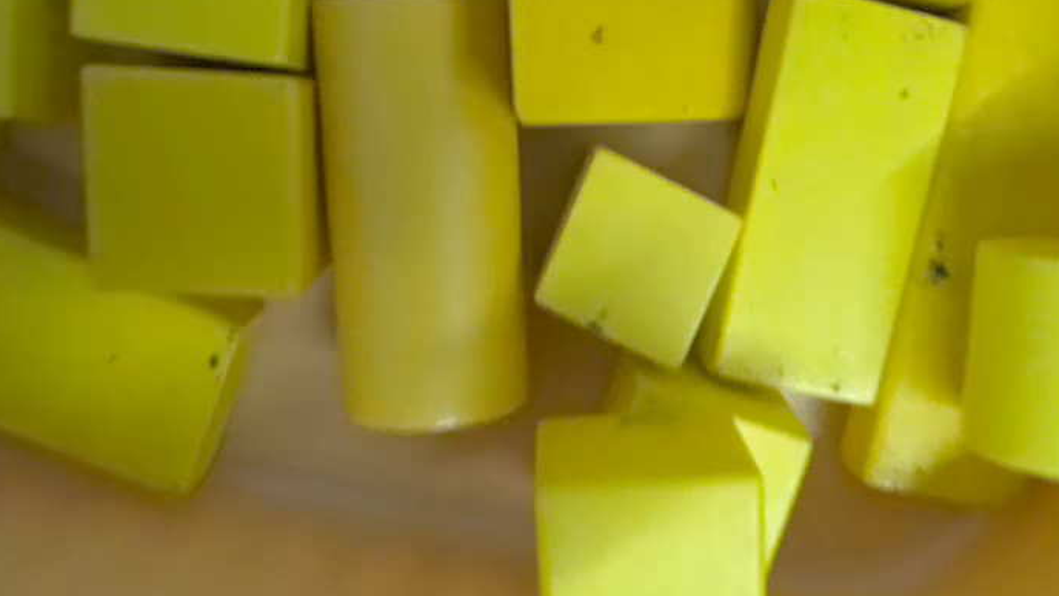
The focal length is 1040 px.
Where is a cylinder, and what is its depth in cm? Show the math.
Pixel: (417, 111)
Edges: (328, 217), (518, 203)
Size in pixels = √((518 − 328)² + (217 − 203)²) = 191 px
Actual size ≈ 2.8 cm
Depth = focal length × actual size ÷ size in pixels = 1040 × 2.8 ÷ 191 = 15.2 cm
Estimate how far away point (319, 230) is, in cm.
15.8
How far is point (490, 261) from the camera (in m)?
0.16
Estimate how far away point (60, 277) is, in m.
0.16
